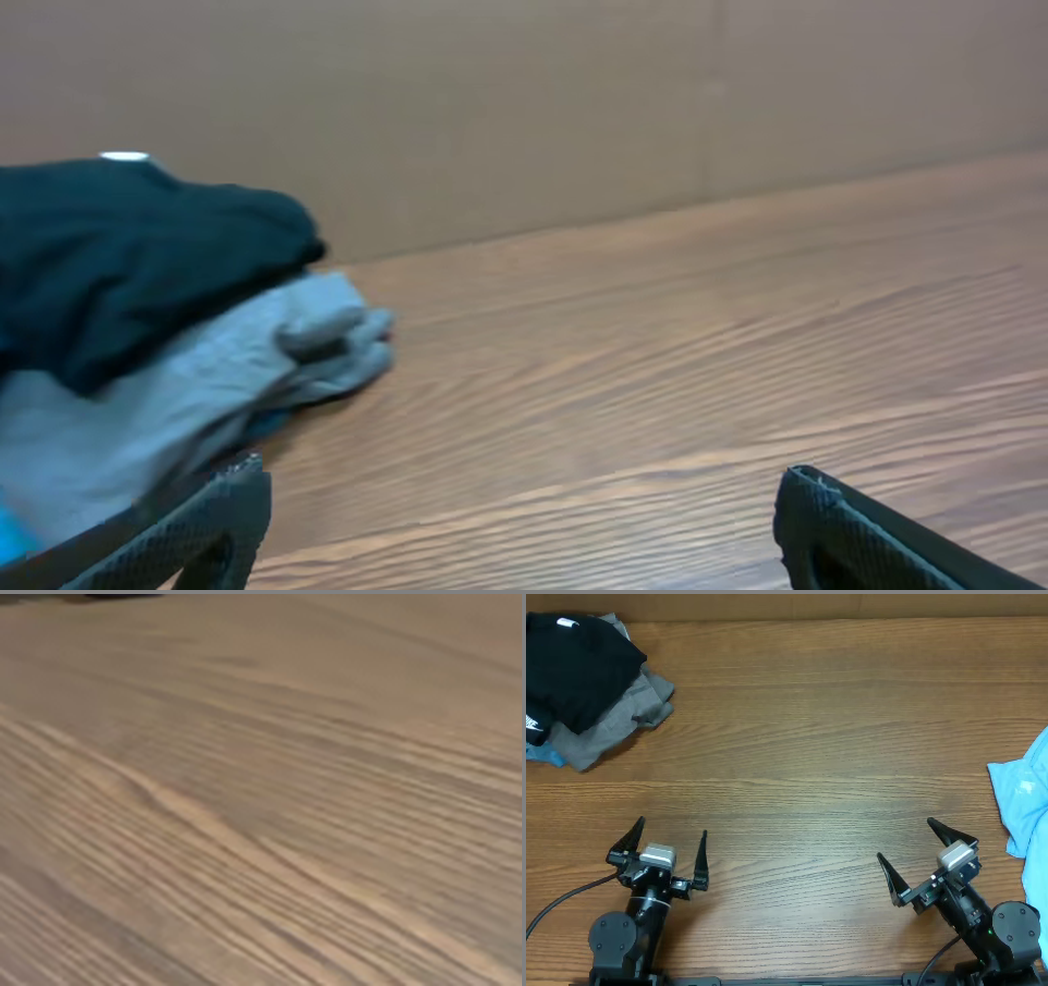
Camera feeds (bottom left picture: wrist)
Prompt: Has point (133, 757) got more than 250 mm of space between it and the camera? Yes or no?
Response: yes

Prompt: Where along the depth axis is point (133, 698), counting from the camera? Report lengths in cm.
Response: It's roughly 50.4 cm from the lens.

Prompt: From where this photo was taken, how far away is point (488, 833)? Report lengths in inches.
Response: I'd estimate 15.5 in.

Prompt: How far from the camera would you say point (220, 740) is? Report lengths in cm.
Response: The camera is 46.7 cm from point (220, 740).

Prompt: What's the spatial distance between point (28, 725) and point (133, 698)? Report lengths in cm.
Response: Somewhere around 5.7 cm.

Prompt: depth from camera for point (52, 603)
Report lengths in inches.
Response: Its depth is about 24.2 in.

